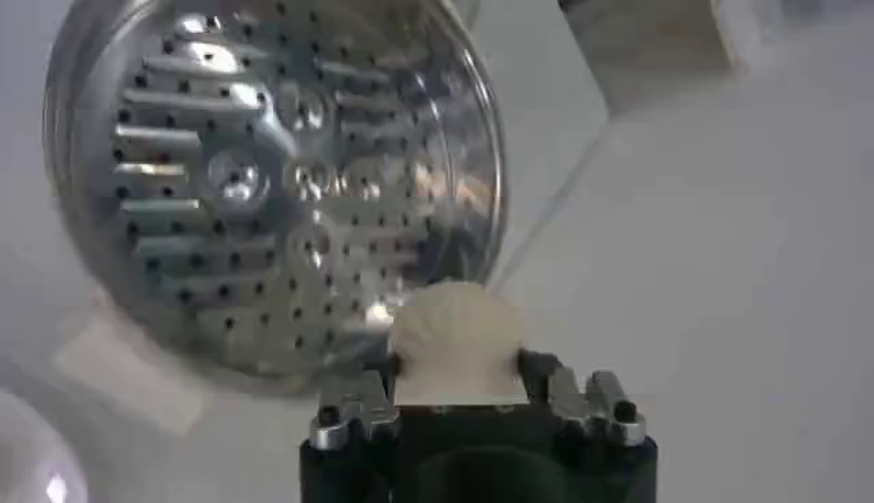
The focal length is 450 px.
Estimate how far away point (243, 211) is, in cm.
32.6
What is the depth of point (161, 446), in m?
0.413
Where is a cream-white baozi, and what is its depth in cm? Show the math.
Location: (452, 339)
Edge pixels: (391, 343), (522, 343)
Apparent size = 522 - 391 = 131 px
Real size ~ 6.1 cm
Distance from the camera = focal length * real size / apparent size = 450 * 6.1 / 131 = 21.0 cm
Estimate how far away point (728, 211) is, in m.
0.500
